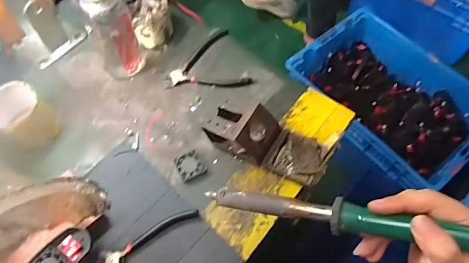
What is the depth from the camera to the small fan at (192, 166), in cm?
55.5
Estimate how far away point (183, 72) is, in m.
0.64
